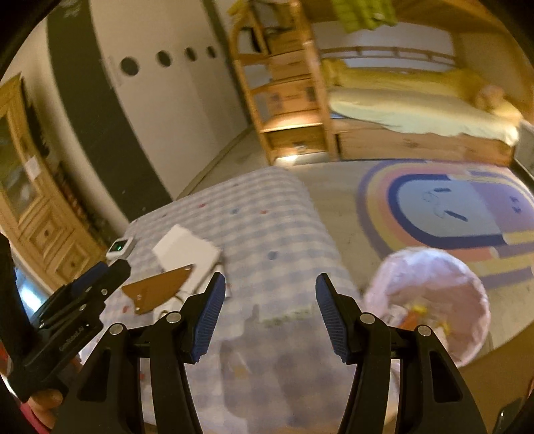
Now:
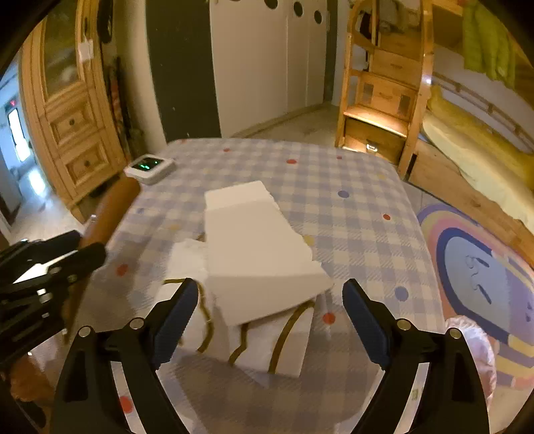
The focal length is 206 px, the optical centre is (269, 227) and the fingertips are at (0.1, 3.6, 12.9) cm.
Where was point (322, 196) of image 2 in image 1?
[221, 219]
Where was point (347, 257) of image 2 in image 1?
[236, 249]
